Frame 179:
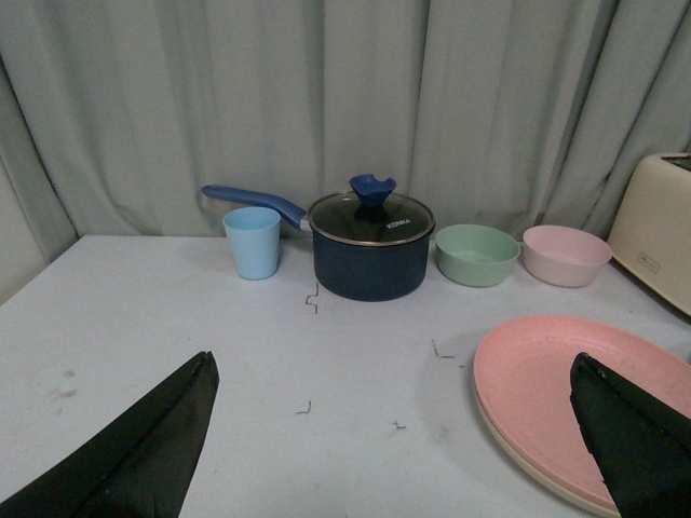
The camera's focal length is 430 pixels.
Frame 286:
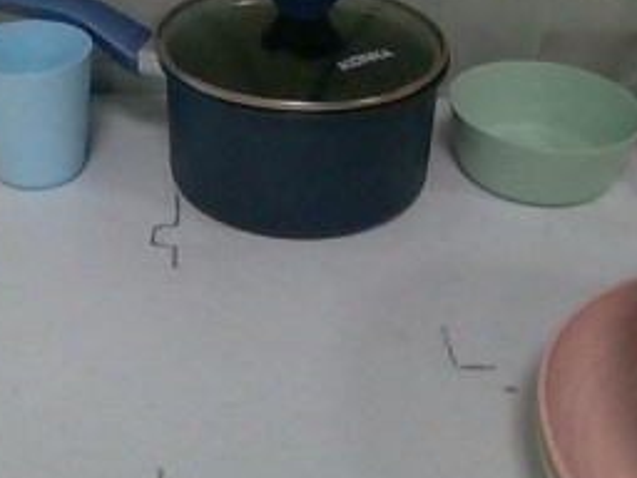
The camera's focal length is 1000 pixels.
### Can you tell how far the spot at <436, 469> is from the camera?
The spot at <436, 469> appears at a camera distance of 43.3 cm.

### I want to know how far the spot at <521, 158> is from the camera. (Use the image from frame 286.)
The spot at <521, 158> sits 59.5 cm from the camera.

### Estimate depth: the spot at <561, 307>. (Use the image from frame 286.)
From where the picture was taken, the spot at <561, 307> is about 53.3 cm away.

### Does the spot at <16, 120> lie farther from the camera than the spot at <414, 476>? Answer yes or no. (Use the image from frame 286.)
yes

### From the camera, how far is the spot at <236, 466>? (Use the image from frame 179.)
The estimated depth of the spot at <236, 466> from the camera is 35.9 cm.

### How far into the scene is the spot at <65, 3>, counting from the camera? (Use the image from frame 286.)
In camera coordinates, the spot at <65, 3> has a depth of 59.8 cm.

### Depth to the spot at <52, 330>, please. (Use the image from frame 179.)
Seen from the camera, the spot at <52, 330> lies at a depth of 50.8 cm.

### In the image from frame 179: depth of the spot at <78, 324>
The z-distance from the camera to the spot at <78, 324> is 52.0 cm.

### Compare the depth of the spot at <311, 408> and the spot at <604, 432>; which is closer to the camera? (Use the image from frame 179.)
The spot at <311, 408> and the spot at <604, 432> differ in depth, and the closer of them is the spot at <604, 432>.

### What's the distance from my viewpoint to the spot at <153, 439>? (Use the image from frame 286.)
The spot at <153, 439> is at a depth of 43.9 cm.

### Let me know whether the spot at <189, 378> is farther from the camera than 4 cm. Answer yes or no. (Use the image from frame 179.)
yes

